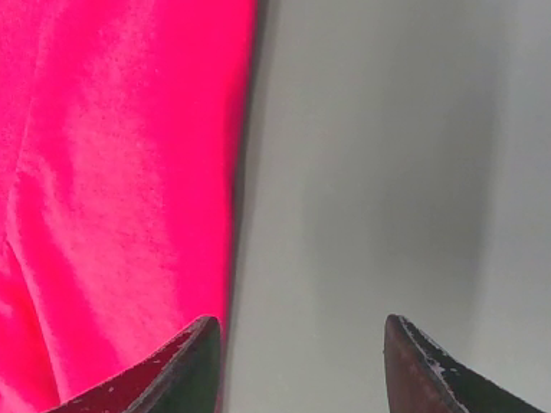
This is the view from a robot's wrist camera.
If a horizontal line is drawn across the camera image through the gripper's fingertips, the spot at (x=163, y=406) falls below it.
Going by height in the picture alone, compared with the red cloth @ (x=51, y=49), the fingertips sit lower.
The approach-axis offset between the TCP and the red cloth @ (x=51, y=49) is 9 centimeters.
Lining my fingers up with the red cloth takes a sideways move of 9 centimeters to the left.
